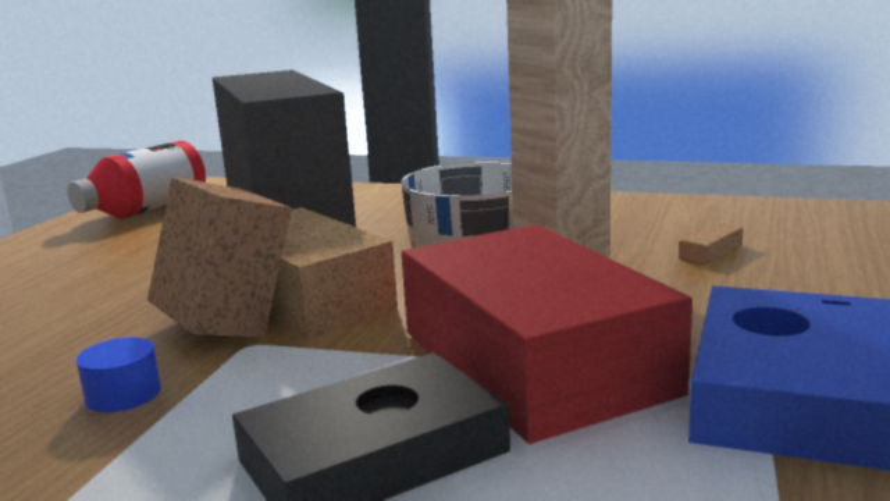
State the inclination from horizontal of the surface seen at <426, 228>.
Approx. 85 degrees.
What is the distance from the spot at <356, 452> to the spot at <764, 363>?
Approx. 7.6 inches.
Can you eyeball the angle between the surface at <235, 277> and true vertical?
Approx. 0 degrees.
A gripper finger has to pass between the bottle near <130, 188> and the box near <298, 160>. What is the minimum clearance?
Approx. 1.8 inches.
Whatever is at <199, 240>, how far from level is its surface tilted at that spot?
Approx. 70 degrees.
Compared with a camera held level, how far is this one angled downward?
Approx. 19 degrees.
